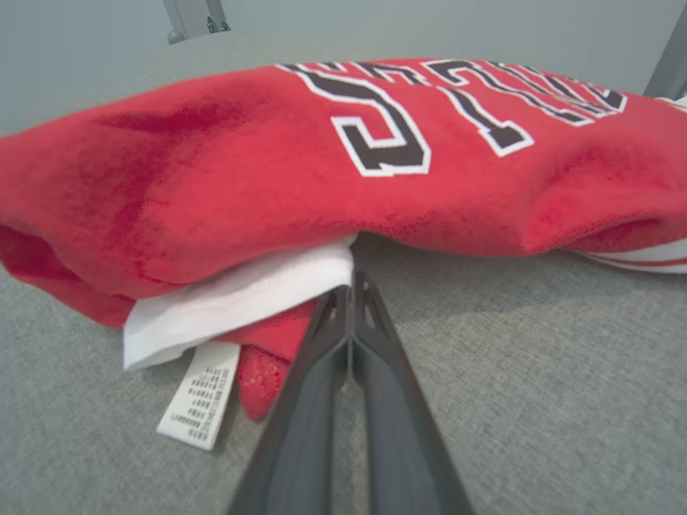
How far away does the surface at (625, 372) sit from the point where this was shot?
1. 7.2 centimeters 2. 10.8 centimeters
2. 10.8 centimeters
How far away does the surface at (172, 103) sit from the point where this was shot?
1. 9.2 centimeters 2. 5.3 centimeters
1. 9.2 centimeters
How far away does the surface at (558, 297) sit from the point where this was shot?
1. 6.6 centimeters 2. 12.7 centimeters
2. 12.7 centimeters
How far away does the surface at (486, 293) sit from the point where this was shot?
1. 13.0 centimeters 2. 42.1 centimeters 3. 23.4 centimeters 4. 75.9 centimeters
1. 13.0 centimeters
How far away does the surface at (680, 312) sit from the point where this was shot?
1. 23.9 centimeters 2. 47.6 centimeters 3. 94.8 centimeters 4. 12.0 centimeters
4. 12.0 centimeters
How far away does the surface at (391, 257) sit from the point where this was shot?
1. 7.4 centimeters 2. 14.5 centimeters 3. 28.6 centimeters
2. 14.5 centimeters
